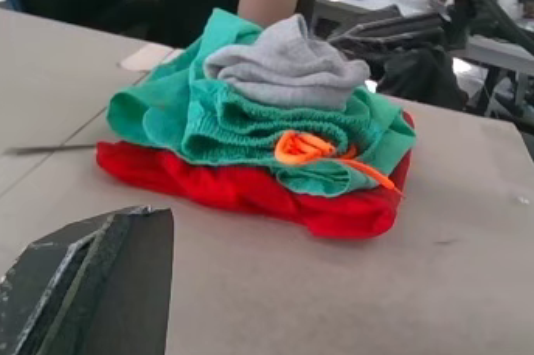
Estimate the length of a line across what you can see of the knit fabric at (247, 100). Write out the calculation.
True size ≈ 19.2 cm
Opposite edges: (156, 69), (404, 156)
Apparent size = √((404 - 156)² + (156 - 69)²) = 263 px
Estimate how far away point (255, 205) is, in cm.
37.8
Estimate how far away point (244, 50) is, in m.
0.39
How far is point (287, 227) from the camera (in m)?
0.38
